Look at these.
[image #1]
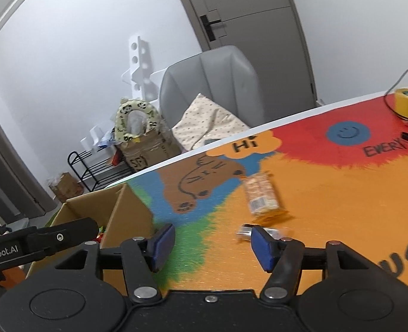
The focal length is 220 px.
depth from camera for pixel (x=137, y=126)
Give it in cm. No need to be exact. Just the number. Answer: 168
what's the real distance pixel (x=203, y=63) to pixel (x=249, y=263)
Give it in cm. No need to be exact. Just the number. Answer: 94
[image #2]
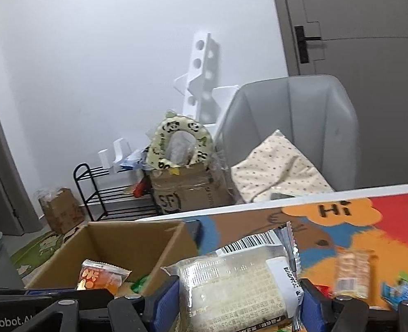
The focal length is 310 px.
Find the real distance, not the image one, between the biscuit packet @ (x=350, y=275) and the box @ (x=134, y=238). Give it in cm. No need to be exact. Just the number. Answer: 26
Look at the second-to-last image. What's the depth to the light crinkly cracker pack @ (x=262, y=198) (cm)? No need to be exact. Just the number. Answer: 29
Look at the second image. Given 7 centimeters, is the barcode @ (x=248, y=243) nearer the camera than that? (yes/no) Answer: No
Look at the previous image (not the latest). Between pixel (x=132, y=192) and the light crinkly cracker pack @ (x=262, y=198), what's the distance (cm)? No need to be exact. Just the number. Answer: 18
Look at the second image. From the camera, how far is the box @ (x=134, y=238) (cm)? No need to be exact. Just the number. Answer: 36
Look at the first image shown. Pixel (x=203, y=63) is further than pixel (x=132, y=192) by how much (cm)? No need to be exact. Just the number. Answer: 66
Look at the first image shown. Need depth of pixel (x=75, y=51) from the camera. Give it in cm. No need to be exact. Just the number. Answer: 153
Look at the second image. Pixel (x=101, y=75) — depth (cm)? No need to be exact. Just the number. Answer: 202
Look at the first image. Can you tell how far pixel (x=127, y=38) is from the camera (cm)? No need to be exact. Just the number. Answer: 153
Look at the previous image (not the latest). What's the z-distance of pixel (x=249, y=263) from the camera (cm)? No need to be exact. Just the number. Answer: 24
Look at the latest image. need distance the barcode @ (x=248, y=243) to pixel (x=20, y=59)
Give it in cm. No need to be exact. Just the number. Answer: 272
